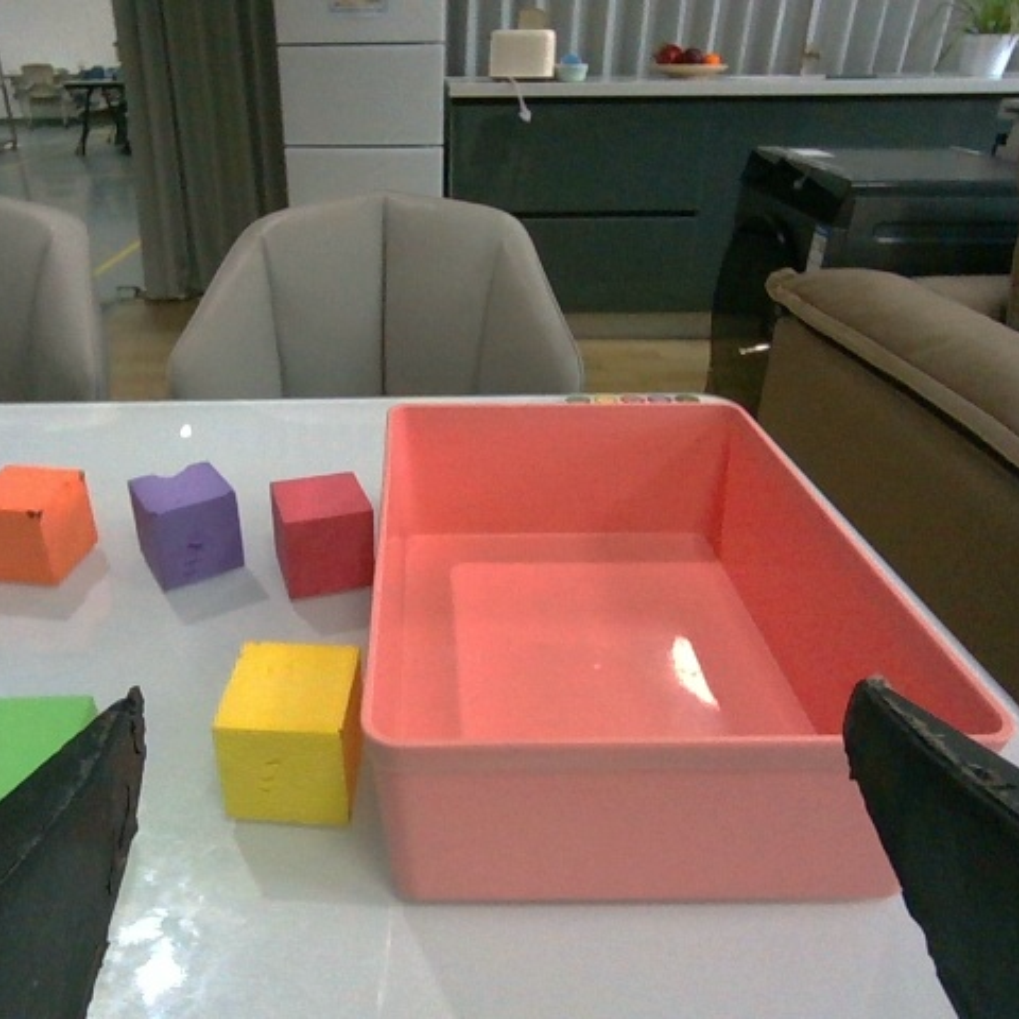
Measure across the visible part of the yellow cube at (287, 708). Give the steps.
True span ≈ 8.5 cm
Edge pixels: (283, 823), (290, 644)
Apparent span = √((290 - 283)² + (823 - 644)²) = 179 px
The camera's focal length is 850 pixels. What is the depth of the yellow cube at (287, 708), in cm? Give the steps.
Distance = focal length × true span / apparent span = 850 × 8.5 / 179 = 40.4 cm
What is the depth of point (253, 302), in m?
1.020
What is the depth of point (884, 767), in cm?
9.2
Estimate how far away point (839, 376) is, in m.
1.444
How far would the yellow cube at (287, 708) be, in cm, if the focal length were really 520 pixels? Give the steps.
Distance = focal length × true span / apparent span = 520 × 8.5 / 179 = 24.7 cm
